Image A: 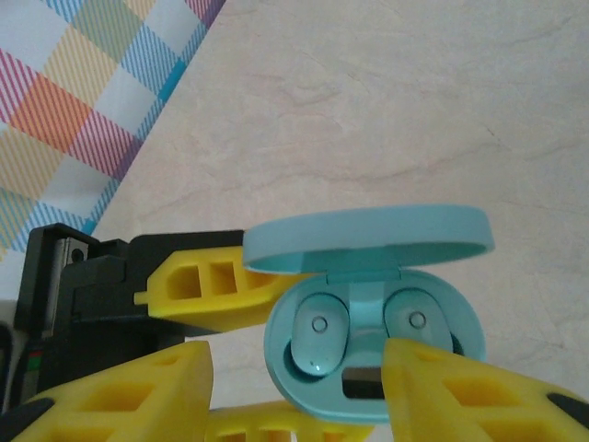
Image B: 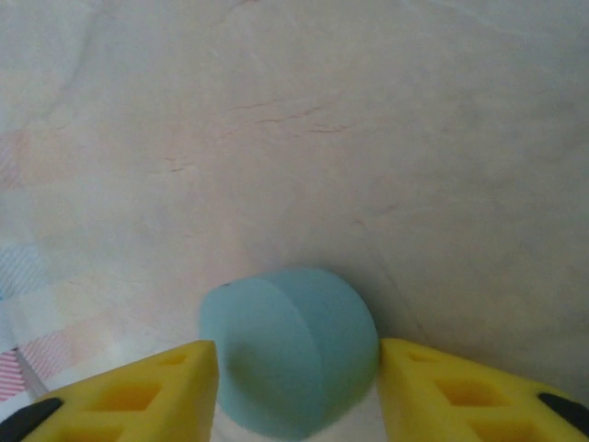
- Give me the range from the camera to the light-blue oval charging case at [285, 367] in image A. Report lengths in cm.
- Along the camera's viewing axis, the light-blue oval charging case at [285, 367] in image A is 10.0 cm out.
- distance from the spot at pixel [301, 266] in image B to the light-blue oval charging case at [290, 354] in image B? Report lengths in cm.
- The actual distance between the spot at pixel [301, 266] in image B and the light-blue oval charging case at [290, 354] in image B is close to 3.4 cm.
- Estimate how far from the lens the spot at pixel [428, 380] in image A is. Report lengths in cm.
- From the lens, the spot at pixel [428, 380] in image A is about 6.8 cm away.
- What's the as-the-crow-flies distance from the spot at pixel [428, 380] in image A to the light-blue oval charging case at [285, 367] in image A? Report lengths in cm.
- A straight line from the spot at pixel [428, 380] in image A to the light-blue oval charging case at [285, 367] in image A would be 4.4 cm long.
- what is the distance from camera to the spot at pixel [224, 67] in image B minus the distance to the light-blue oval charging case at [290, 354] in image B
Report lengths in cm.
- The spot at pixel [224, 67] in image B is more remote from the camera than the light-blue oval charging case at [290, 354] in image B by 2.9 cm.
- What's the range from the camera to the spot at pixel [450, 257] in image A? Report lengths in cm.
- Along the camera's viewing axis, the spot at pixel [450, 257] in image A is 9.7 cm out.
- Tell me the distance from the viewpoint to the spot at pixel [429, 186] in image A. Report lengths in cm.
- Relative to the camera, the spot at pixel [429, 186] in image A sits at a depth of 36.6 cm.
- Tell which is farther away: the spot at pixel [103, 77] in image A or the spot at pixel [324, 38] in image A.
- Between the spot at pixel [103, 77] in image A and the spot at pixel [324, 38] in image A, the one lying at greater depth is the spot at pixel [103, 77] in image A.
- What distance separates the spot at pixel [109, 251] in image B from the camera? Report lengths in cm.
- Along the camera's viewing axis, the spot at pixel [109, 251] in image B is 20.9 cm out.
